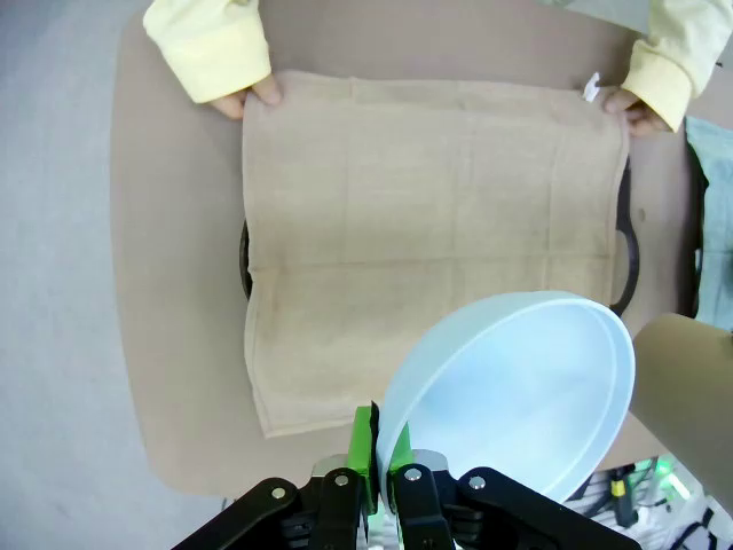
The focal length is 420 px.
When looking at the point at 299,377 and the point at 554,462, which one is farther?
the point at 299,377

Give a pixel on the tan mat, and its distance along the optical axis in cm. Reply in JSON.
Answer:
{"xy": [434, 218], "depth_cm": 40.3}

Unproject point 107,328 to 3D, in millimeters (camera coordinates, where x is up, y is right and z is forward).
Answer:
(-165, -915, 1276)

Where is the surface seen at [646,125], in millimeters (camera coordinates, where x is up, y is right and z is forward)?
(177, 319, 370)

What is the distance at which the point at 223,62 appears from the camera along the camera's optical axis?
31.0cm

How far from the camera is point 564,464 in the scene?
154 millimetres

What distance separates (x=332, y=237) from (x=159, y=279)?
190mm

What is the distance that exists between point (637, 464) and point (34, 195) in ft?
6.41

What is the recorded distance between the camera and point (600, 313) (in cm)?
12.4

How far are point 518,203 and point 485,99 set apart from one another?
0.11 m

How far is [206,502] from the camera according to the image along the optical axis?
4.791 ft

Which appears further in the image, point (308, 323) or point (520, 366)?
point (308, 323)

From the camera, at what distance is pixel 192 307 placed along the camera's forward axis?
41.2 centimetres

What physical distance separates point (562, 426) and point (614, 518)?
2.731ft

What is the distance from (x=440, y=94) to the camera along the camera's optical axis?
38.4 cm

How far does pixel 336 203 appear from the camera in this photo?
39.5 centimetres

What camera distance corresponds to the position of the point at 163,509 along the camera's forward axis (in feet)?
4.79

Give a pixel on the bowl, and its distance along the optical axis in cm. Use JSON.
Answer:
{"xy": [514, 390], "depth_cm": 15.3}

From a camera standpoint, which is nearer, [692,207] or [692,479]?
[692,207]
